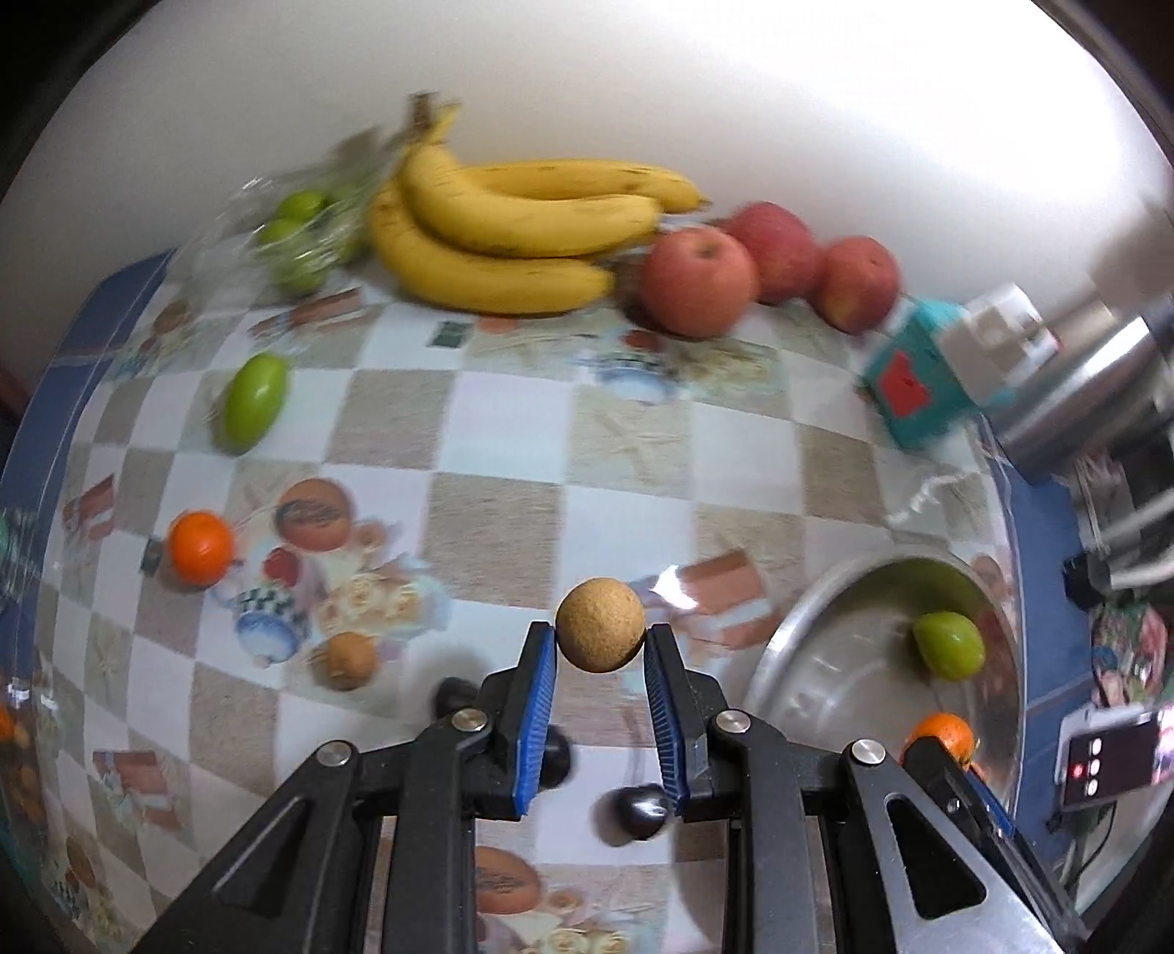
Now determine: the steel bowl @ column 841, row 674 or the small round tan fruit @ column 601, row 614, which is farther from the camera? the steel bowl
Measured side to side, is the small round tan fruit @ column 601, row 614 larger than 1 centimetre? yes
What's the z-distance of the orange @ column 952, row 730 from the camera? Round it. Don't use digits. twelve centimetres
